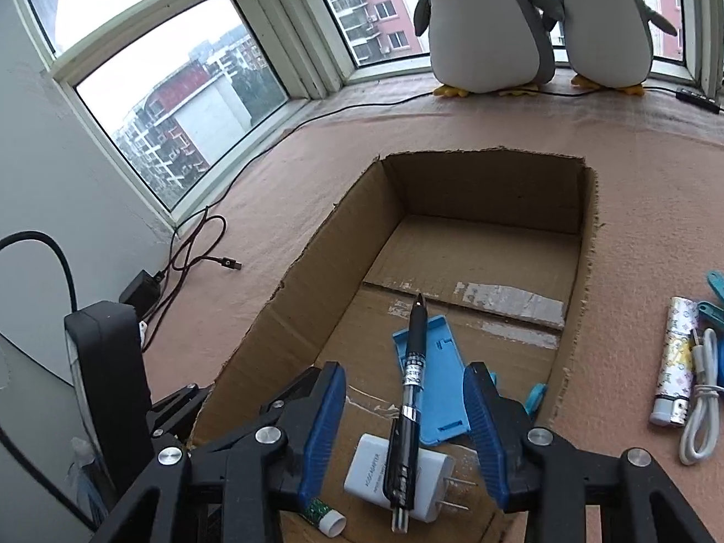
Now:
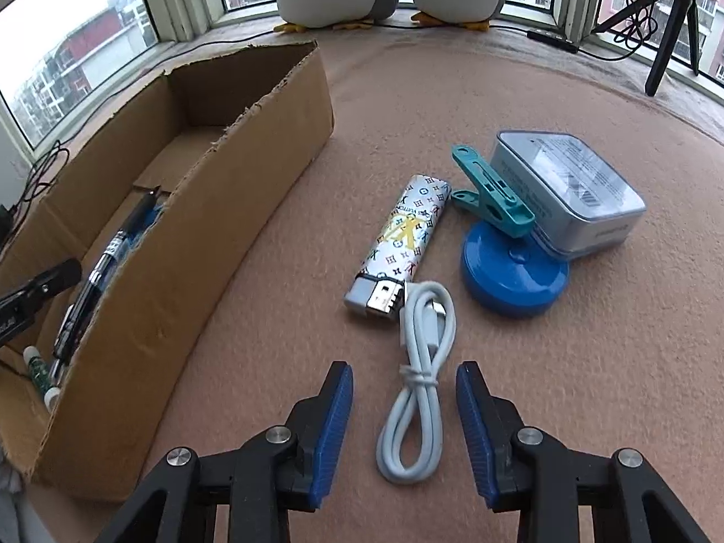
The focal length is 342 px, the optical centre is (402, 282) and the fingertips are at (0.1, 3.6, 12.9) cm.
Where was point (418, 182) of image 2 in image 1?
[680, 305]
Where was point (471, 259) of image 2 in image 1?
out of view
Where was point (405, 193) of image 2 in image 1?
[675, 317]
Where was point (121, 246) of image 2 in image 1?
[418, 370]
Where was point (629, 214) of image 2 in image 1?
out of view
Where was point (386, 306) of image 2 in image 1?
[682, 419]
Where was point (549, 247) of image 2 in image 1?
out of view
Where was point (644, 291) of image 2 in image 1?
out of view
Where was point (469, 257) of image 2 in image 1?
[723, 367]
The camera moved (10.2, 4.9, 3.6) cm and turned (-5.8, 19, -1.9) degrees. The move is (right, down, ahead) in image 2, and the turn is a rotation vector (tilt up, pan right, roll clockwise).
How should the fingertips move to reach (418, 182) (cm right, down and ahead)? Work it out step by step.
Match in image 1: (680, 305)
Lens distortion: too large to triangulate
Depth by eye ≈ 17.2 cm
Right of the camera ≈ 0.8 cm
Down from the camera ≈ -5.2 cm
From the fingertips = (right, down, depth) − fingertips = (0.8, -5.2, 17.2) − (0.1, 3.6, 12.9) = (0.7, -8.8, 4.3) cm
Would the fingertips close on that exact spot? no
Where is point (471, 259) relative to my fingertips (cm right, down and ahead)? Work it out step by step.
Match in image 1: out of view, so can't triangulate
Depth by eye ≈ 14.2 cm
Right of the camera = (x − centre x) × depth / focal length = (471 − 402) × 14.2 / 342 = 2.9 cm
Down from the camera = (y − centre y) × depth / focal length = (259 − 282) × 14.2 / 342 = -1.0 cm
From the fingertips = (right, down, depth) − fingertips = (2.9, -1.0, 14.2) − (0.1, 3.6, 12.9) = (2.8, -4.6, 1.3) cm
Would the fingertips close on that exact spot? no
